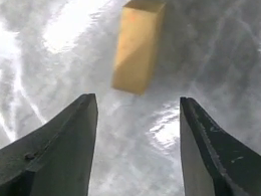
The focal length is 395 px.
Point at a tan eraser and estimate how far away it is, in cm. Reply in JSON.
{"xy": [137, 43], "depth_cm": 13.5}
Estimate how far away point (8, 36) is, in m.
0.17
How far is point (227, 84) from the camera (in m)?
0.16
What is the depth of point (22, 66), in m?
0.18
